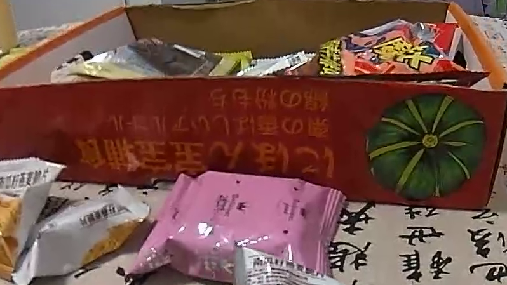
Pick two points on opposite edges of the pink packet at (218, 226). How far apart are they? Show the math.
Real size ~ 8.2 cm
Edge pixels: (156, 221), (333, 237)
Size in pixels = sqrt((333 - 156)**2 + (237 - 221)**2) = 178 px
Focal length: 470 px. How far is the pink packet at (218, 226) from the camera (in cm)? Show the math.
Distance from the camera = focal length * real size / size in pixels = 470 * 8.2 / 178 = 21.7 cm
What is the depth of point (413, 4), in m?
0.39
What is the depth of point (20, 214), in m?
0.22
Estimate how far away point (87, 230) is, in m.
0.21
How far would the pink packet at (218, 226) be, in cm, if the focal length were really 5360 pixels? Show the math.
Distance from the camera = focal length * real size / size in pixels = 5360 * 8.2 / 178 = 246.9 cm
